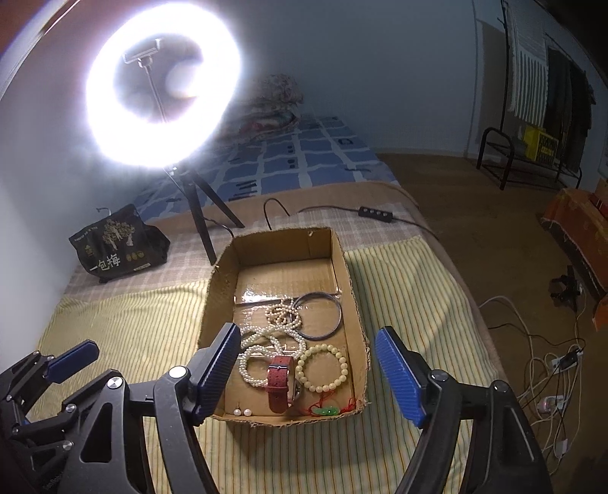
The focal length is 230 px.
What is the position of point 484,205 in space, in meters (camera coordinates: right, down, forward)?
(1.018, -0.335, 1.025)

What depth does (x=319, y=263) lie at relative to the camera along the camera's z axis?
0.379m

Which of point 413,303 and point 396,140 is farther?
point 396,140

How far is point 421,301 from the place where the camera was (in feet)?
1.007

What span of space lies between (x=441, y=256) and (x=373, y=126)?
1.455m

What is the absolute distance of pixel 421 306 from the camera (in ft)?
0.993

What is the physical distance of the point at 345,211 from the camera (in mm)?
486

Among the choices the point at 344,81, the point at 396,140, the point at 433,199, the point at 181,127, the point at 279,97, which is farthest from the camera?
the point at 396,140

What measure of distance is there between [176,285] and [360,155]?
28.23 inches

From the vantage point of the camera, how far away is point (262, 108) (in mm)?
887

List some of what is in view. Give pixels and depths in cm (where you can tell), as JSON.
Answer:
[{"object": "cream bead bracelet", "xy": [323, 368]}, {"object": "red watch", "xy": [279, 383], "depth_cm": 20.0}, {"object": "shallow cardboard box", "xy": [349, 273]}, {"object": "black snack bag", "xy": [114, 243], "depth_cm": 37.7}, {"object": "dark bangle", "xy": [321, 315]}, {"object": "black tripod", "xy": [205, 228], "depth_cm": 40.6}]

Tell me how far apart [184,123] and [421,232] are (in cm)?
46.4

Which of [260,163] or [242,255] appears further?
[260,163]

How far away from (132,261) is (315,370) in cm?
43.8

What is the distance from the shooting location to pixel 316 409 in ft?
0.727

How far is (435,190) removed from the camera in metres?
1.154

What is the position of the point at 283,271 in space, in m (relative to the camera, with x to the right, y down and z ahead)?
(-0.037, 0.012, 0.375)

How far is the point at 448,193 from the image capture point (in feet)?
3.694
